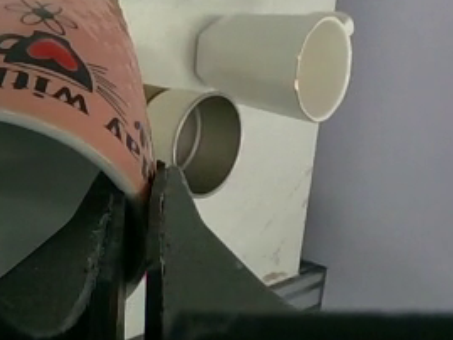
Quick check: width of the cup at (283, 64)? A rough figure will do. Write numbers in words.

Three inches.

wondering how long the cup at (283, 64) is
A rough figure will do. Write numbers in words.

Five inches.

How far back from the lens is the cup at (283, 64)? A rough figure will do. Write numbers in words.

Twenty inches.

